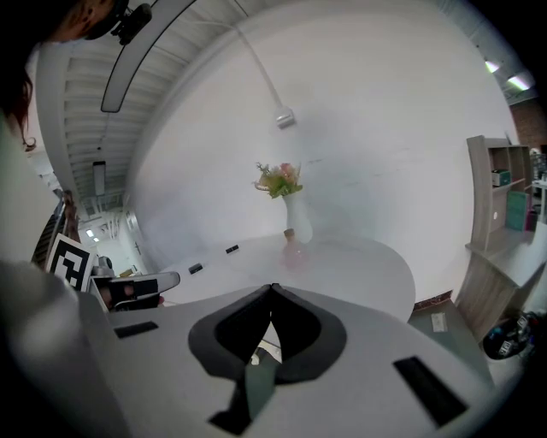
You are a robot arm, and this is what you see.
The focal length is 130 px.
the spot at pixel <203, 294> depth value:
33.0 centimetres
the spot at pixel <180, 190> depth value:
95.2 centimetres
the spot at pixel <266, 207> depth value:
70.3 centimetres
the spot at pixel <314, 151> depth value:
53.8 centimetres
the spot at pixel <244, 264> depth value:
47.2 centimetres
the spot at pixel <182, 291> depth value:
37.3 centimetres
